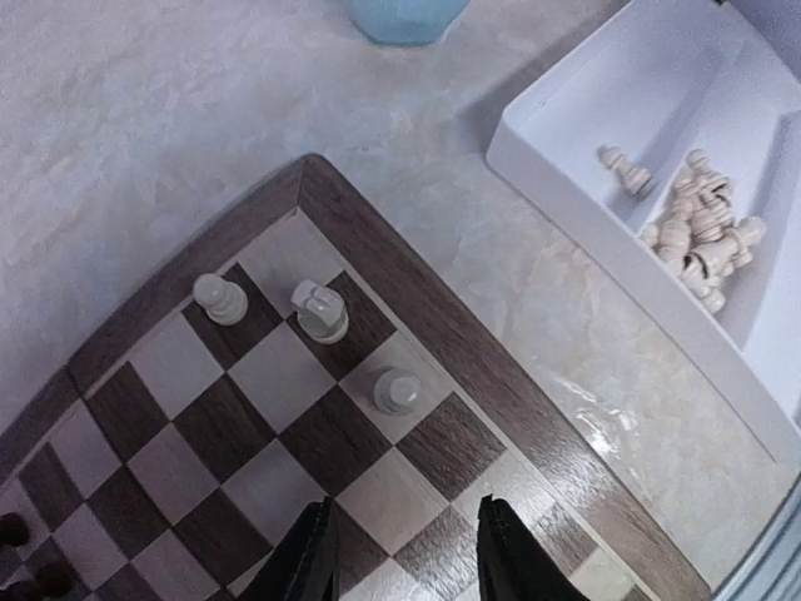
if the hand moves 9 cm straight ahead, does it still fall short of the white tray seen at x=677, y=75 yes
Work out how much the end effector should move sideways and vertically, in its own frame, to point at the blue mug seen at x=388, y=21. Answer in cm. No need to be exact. In the end effector's frame, pointing the fingers straight at the blue mug seen at x=388, y=21 calls for a shift of 1 cm to the left and 13 cm up.
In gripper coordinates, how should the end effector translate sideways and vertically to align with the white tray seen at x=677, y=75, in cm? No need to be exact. The gripper should go 20 cm to the right and 12 cm up.
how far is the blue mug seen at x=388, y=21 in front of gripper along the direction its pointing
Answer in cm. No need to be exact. Around 18 cm to go.
